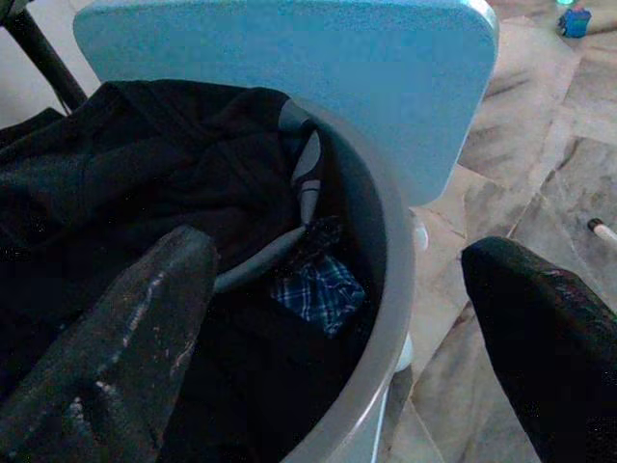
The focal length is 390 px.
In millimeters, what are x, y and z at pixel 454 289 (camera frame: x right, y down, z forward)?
(299, 124, 803)

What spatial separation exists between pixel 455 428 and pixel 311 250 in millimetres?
573

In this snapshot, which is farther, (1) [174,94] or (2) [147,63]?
(2) [147,63]

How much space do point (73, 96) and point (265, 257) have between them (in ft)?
2.109

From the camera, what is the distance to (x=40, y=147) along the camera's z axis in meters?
0.260

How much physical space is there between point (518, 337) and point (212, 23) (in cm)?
33.0

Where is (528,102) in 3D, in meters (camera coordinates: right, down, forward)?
(0.593, -0.343, 1.047)

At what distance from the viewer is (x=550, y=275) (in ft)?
0.243

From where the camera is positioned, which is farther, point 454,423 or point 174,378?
point 454,423

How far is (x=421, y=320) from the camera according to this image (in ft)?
2.550

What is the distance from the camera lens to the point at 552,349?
6.8 cm

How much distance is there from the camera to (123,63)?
14.62 inches

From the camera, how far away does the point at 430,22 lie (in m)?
0.265

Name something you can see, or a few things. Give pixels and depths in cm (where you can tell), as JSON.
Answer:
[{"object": "grey hanger", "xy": [258, 265]}, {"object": "blue plaid cloth", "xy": [318, 290], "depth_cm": 26.4}]

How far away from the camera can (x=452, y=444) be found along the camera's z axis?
657mm

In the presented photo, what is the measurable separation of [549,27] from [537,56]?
0.155 meters

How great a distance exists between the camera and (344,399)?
151 millimetres

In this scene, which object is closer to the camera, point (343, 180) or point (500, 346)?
point (500, 346)
